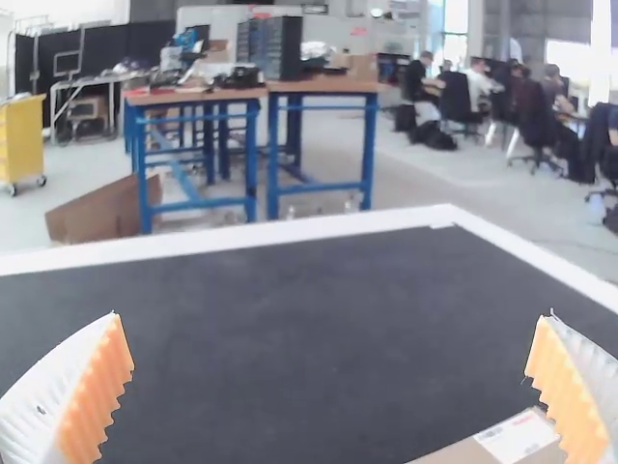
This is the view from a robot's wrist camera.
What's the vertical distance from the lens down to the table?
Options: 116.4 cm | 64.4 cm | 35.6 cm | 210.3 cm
35.6 cm
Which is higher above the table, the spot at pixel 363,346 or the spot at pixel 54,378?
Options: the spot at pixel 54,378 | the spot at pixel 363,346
the spot at pixel 54,378
